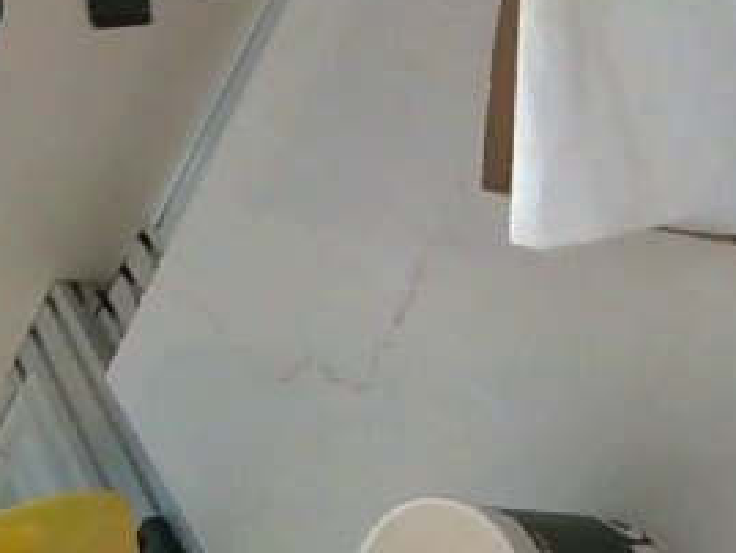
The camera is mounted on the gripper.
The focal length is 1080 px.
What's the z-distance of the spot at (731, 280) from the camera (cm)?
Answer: 40.5 cm.
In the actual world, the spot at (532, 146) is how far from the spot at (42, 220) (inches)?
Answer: 23.2 in.
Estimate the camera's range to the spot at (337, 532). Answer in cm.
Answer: 55.3 cm.
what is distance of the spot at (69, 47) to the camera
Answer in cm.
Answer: 68.8 cm.
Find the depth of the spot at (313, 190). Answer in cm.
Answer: 59.6 cm.
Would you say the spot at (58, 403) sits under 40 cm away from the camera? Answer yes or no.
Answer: No.
